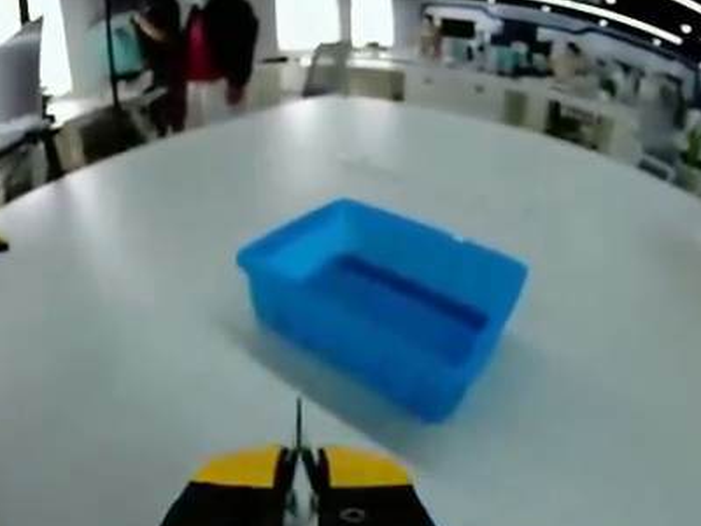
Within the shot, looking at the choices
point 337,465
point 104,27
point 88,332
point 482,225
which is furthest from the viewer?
point 104,27

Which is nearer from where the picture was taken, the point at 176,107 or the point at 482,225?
the point at 482,225

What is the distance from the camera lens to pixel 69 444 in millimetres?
156

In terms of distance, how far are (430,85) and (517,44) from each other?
2655 millimetres

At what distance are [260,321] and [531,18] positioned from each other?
514.8 centimetres

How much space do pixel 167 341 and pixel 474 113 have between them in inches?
97.81

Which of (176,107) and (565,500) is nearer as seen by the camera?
(565,500)

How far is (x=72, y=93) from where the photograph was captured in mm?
2696

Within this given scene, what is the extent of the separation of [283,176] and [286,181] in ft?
0.079

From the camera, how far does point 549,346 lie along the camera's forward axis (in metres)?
0.251

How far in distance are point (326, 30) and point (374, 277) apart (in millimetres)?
5158

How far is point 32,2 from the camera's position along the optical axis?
73.00 inches

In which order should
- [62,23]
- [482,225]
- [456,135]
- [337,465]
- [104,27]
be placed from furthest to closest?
[62,23] > [104,27] > [456,135] > [482,225] > [337,465]

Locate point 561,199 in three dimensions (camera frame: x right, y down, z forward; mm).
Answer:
(324, -94, 492)

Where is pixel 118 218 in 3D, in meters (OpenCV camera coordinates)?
(-0.291, -0.057, 0.399)

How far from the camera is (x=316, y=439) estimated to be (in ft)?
0.618

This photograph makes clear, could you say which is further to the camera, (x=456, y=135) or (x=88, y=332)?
(x=456, y=135)

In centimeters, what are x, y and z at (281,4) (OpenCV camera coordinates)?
(-73.0, -315.3, 364.9)

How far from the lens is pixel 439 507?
0.155 meters

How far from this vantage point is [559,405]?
0.205m

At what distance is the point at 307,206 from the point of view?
0.427 meters

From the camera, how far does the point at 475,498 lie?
6.23 inches

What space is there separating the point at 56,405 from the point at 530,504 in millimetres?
296
